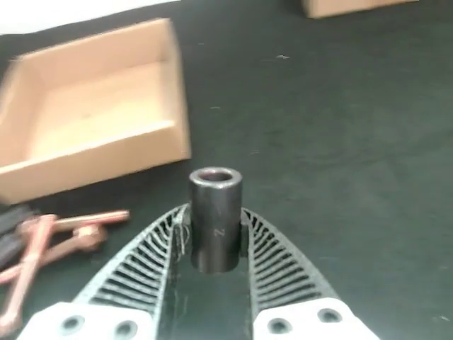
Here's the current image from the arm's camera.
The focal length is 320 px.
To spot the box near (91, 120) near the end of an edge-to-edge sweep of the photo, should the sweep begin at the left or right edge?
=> right
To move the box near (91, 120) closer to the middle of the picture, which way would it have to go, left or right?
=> right
